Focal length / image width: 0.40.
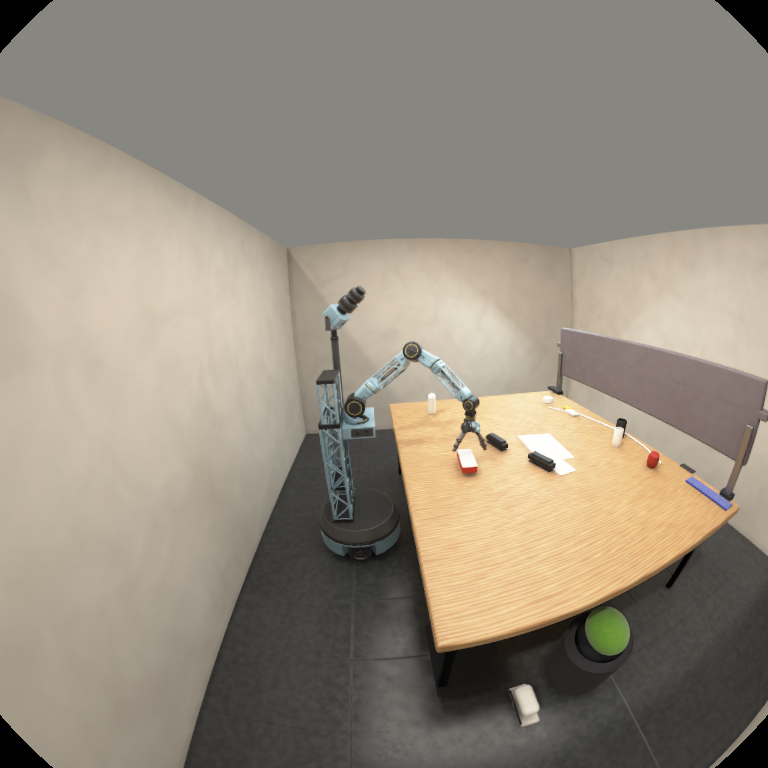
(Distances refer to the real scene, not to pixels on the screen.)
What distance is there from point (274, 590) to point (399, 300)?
3465 millimetres

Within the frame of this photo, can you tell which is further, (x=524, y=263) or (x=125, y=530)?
(x=524, y=263)

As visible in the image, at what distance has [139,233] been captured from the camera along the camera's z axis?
3.153 ft

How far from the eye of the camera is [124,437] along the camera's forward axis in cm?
91.5

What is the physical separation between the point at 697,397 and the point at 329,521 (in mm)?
2639

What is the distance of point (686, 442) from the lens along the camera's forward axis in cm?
199.0

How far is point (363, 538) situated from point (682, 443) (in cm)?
326.9

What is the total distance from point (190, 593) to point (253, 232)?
9.311 ft

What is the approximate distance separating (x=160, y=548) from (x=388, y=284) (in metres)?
3.644

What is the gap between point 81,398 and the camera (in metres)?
0.695

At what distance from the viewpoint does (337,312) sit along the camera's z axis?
191.3cm

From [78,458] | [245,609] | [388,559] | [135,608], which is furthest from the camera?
[388,559]

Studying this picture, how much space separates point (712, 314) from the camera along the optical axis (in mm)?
1580

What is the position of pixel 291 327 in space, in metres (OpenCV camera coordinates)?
(-1.215, -0.742, 3.845)

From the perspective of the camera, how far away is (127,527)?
2.698ft

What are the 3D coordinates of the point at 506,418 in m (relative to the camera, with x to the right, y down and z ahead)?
(1.040, 0.293, 2.443)

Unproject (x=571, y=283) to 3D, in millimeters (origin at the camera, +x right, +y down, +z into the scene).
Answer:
(2862, -1534, 3886)

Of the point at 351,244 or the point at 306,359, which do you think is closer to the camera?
the point at 351,244

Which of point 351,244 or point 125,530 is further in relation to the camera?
point 351,244

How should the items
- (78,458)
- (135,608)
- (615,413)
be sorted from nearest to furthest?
1. (78,458)
2. (135,608)
3. (615,413)

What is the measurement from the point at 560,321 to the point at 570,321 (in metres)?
0.201

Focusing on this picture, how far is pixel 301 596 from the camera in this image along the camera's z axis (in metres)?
1.628

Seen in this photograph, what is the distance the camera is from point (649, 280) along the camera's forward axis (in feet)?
7.750
